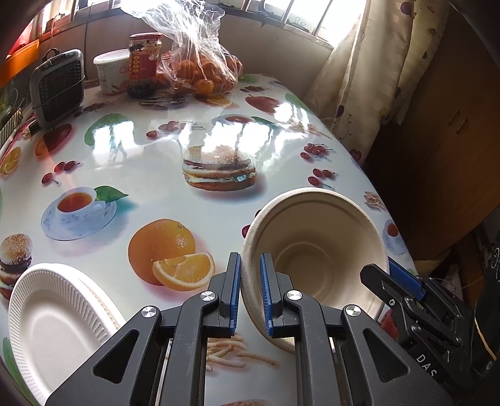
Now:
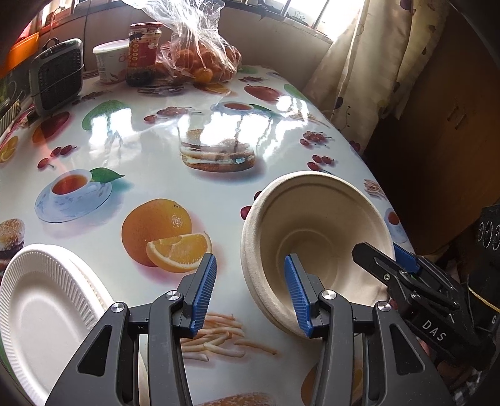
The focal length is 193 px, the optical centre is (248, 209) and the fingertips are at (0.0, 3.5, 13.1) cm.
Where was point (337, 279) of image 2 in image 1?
[332, 290]
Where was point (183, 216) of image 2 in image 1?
[187, 236]
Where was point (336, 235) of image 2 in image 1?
[332, 248]
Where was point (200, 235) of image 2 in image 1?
[203, 255]
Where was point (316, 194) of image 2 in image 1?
[315, 210]
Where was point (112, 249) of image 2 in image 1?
[120, 268]
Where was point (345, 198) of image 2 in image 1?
[344, 213]
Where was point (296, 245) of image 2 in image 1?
[293, 258]
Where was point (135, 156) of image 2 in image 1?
[139, 174]
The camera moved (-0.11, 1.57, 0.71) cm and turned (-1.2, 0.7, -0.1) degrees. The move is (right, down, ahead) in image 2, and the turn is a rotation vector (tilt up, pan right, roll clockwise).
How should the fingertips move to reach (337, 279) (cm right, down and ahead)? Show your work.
Match in image 1: (332, 290)
Lens distortion: too large to triangulate
Estimated depth ≈ 15.8 cm
Right of the camera ≈ 8.2 cm
Down from the camera ≈ 6.5 cm
From the fingertips = (right, down, depth) − fingertips = (8.2, 6.5, 15.8) − (0.0, 3.5, 13.1) = (8.2, 3.0, 2.7) cm
Would closing now pinch that exact spot? no
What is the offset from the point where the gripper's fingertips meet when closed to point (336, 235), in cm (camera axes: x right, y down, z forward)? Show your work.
Match in image 1: (332, 248)
Lens distortion: too large to triangulate
Estimated depth ≈ 16.7 cm
Right of the camera ≈ 8.2 cm
Down from the camera ≈ 2.4 cm
From the fingertips = (right, down, depth) − fingertips = (8.2, 2.4, 16.7) − (0.0, 3.5, 13.1) = (8.2, -1.1, 3.6) cm
Would closing now pinch that exact spot? no
